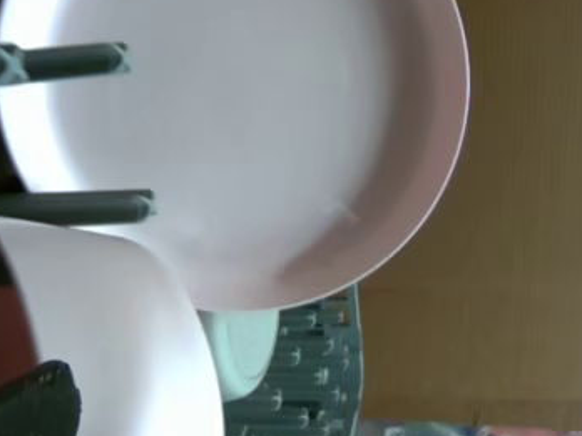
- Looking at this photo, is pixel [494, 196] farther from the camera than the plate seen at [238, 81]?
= Yes
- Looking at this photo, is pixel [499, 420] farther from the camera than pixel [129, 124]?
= Yes
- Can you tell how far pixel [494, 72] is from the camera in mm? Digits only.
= 631
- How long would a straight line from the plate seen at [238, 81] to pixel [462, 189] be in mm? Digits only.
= 512
